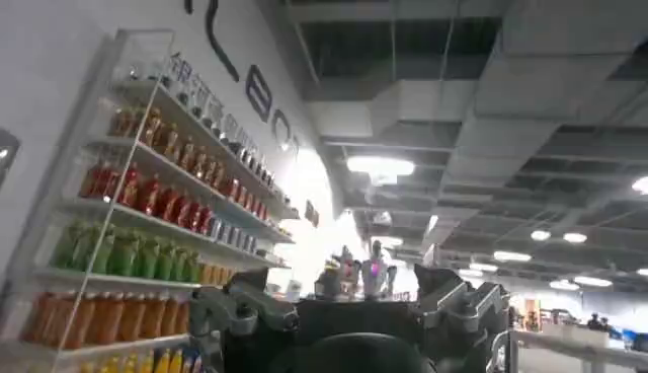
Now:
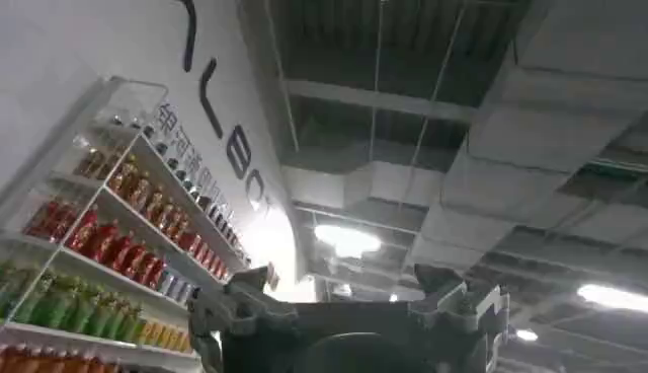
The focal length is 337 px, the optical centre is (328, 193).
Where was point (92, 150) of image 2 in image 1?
[118, 110]
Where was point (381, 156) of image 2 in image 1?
[405, 74]
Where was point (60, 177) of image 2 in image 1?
[96, 140]
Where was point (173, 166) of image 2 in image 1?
[198, 115]
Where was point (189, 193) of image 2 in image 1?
[219, 140]
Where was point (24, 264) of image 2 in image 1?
[88, 224]
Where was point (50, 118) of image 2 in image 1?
[70, 83]
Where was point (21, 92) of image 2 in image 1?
[37, 60]
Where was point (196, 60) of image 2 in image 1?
[197, 0]
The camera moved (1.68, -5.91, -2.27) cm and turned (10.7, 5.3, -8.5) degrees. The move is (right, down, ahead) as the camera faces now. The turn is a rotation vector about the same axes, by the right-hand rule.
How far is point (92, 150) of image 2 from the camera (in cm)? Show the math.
Same point in image 1: (118, 110)
Lens distortion: small
Corrected for the turn = (118, 110) rotated by (-10.7, -5.3, 8.5) degrees = (92, 138)
Parallax in y = 138 - 150 = -12 px
Pixels from centre = 138 - 193 = -55 px
Depth = (focal length * move down - pixels from centre * move ahead) / parallax = (337 * (-5.91) - (-55) * (-2.27)) / (-12) = (-1991.67 - 124.85) / (-12) = -2116.52 / (-12) = 176.4 cm
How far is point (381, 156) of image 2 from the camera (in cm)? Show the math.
Same point in image 1: (405, 74)
Lens distortion: small
Corrected for the turn = (405, 74) rotated by (-10.7, -5.3, 8.5) degrees = (381, 152)
Parallax in y = 152 - 156 = -4 px, too small to triangulate
Depth ~ 487.9 cm
